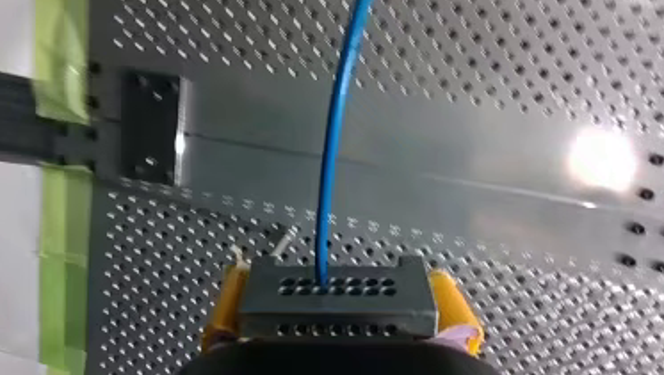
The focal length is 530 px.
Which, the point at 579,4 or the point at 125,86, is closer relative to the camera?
the point at 579,4

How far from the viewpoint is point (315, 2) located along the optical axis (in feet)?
1.53

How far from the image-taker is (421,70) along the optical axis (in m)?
0.47

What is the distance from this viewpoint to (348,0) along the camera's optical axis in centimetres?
46.2

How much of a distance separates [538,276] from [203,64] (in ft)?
1.18

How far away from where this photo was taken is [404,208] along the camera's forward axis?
490 millimetres

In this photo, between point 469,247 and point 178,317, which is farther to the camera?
point 178,317

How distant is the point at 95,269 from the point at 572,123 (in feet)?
1.53

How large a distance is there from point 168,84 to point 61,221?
179 millimetres

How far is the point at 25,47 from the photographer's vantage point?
0.49 metres

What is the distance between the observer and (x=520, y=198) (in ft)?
1.57

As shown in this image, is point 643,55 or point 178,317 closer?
point 643,55

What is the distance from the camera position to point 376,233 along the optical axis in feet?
1.63

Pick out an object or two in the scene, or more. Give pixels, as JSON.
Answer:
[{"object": "grey connector", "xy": [337, 292]}, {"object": "blue cable", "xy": [333, 159]}]

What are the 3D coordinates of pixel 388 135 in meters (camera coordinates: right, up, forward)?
(0.051, 0.046, 0.480)

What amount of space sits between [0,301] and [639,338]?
2.059ft

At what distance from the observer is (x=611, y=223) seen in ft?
1.55

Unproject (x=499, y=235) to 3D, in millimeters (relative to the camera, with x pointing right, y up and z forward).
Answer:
(152, -44, 485)
